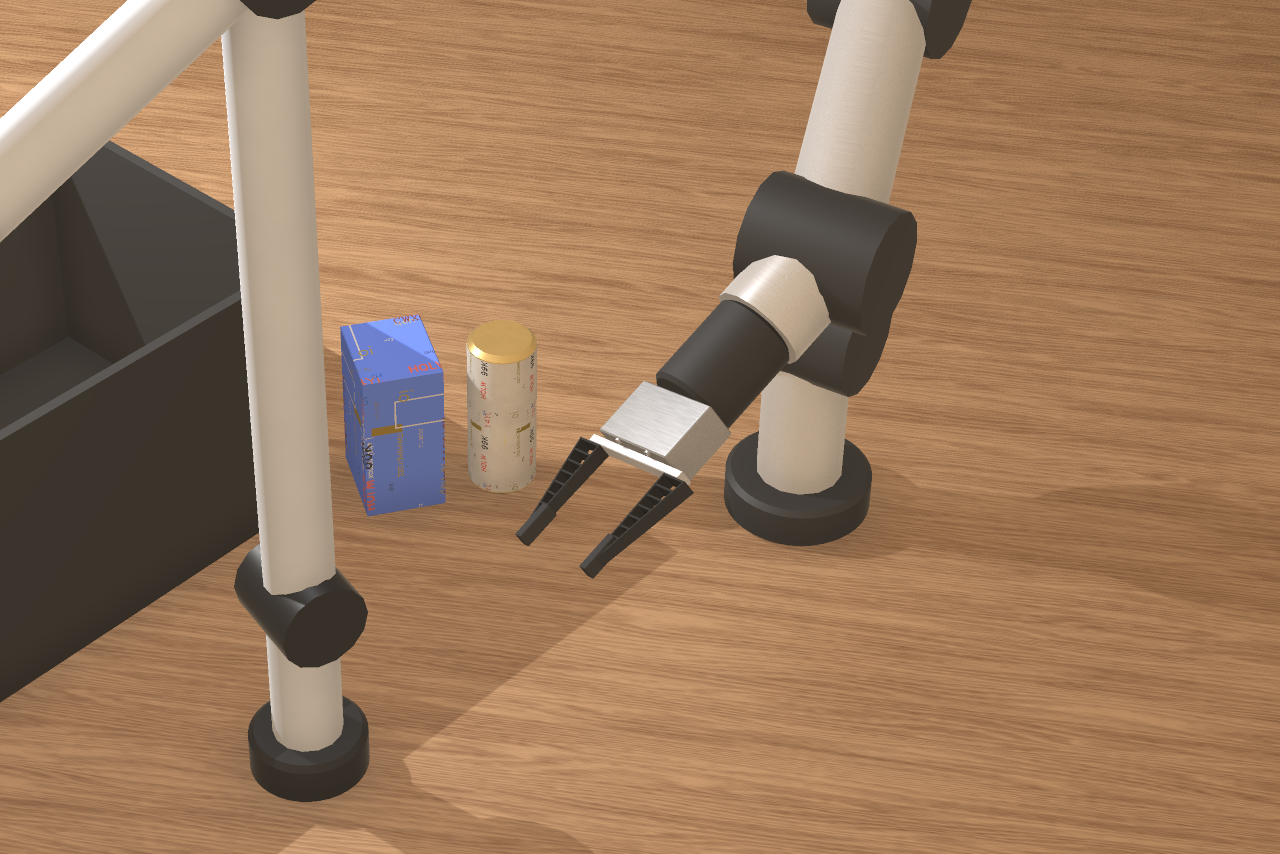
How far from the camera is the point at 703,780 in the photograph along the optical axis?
2016 mm

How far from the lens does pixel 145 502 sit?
2.086 meters

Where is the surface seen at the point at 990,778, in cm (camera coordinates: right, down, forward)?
(24.4, 24.5, 202.6)

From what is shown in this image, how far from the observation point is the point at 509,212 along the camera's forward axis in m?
2.554

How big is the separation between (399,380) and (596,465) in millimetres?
299

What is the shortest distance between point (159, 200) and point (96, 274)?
14.0 cm

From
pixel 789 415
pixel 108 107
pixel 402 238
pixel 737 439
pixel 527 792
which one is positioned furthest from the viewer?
pixel 402 238

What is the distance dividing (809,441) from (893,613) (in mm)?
143

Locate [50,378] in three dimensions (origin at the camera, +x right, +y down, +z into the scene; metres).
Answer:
(-0.475, -0.039, 2.344)

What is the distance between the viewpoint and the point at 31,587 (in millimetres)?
2028

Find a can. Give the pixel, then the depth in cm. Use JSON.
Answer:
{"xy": [501, 406], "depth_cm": 219.4}

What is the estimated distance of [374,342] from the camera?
2187mm

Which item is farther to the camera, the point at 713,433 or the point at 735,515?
the point at 735,515

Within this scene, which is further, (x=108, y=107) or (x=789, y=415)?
(x=789, y=415)

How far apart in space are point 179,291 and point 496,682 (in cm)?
41.4

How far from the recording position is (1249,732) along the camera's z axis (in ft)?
6.791

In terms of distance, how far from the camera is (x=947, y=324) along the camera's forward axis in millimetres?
2443

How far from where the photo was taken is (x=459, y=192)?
257.6cm
